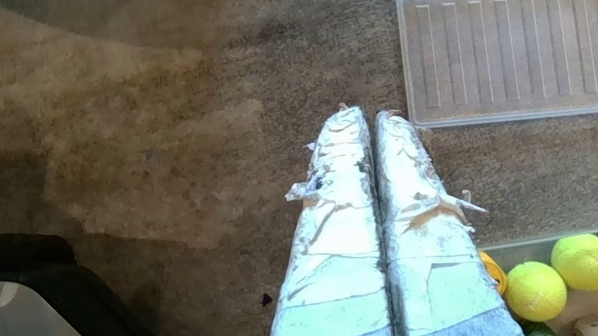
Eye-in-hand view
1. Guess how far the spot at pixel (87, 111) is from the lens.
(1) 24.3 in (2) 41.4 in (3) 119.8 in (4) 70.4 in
(1) 24.3 in
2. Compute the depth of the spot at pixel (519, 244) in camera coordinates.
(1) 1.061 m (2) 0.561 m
(2) 0.561 m
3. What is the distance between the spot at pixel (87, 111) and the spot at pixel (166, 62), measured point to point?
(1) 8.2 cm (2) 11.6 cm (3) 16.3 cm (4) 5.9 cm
(2) 11.6 cm
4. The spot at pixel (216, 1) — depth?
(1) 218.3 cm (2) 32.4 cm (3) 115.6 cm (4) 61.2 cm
(4) 61.2 cm
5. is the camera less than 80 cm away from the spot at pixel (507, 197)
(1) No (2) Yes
(2) Yes
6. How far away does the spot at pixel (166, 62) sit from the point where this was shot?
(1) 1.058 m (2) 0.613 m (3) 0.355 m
(2) 0.613 m
